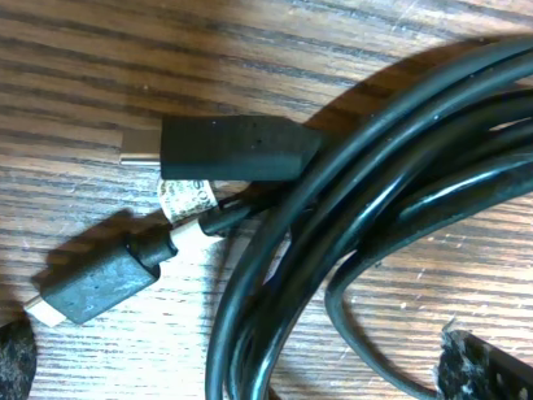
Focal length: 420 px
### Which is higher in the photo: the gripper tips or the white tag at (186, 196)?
the white tag at (186, 196)

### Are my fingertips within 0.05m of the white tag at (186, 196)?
yep

